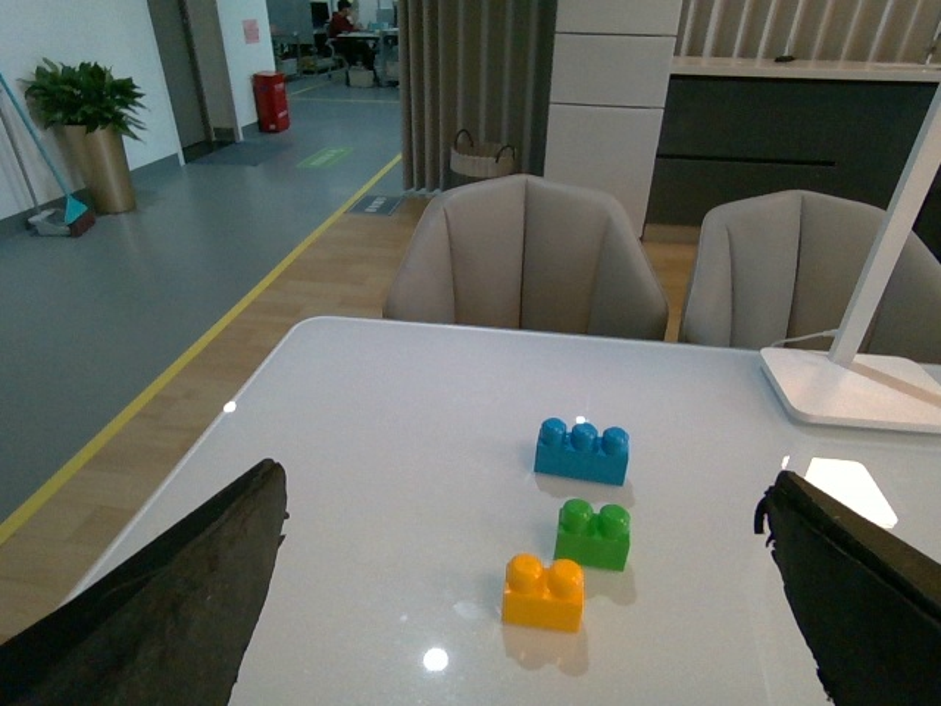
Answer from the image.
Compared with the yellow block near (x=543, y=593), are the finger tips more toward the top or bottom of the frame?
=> Top.
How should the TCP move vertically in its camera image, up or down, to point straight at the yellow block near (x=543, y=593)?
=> Down.
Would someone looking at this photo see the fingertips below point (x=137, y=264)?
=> Yes.
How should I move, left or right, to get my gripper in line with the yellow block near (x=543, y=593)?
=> Right.
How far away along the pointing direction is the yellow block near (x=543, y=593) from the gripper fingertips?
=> 8.8 in.
